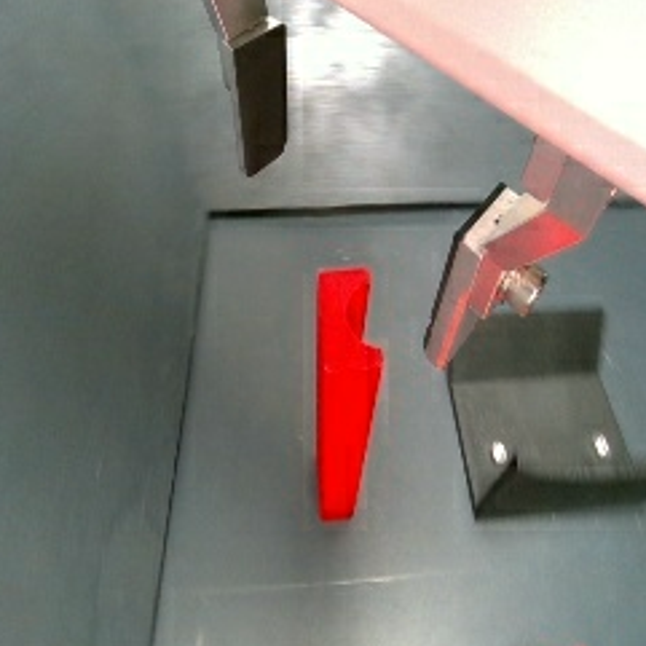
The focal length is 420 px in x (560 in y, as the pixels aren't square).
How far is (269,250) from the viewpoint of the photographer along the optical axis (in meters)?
0.390

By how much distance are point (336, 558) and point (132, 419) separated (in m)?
0.151

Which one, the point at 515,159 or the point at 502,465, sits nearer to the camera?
the point at 502,465

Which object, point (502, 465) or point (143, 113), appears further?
point (143, 113)

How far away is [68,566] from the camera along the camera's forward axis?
0.222 metres

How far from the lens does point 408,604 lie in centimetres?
26.3

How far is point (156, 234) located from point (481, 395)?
27.4cm

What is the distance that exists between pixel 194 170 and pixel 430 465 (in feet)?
0.941

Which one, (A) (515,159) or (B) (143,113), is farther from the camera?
(A) (515,159)

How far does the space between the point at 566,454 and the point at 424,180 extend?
0.215 m

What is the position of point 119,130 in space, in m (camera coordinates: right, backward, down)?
(-0.168, -0.341, -0.120)

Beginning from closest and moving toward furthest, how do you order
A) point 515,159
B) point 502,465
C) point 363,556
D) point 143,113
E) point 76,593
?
point 76,593 < point 363,556 < point 502,465 < point 143,113 < point 515,159

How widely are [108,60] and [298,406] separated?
275 millimetres

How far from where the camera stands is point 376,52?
0.387m

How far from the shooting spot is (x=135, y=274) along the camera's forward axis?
312 millimetres

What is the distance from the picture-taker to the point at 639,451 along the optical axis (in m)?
0.311

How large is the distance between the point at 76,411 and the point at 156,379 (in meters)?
0.059

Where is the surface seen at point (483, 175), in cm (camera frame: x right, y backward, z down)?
(15.5, -40.6, -10.7)

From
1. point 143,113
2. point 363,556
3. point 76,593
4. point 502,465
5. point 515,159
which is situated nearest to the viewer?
point 76,593

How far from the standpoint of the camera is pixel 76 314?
267 mm

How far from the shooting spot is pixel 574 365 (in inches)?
12.86

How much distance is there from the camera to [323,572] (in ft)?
0.886

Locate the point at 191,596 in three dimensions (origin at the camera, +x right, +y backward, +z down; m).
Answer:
(-0.083, -0.262, 0.129)
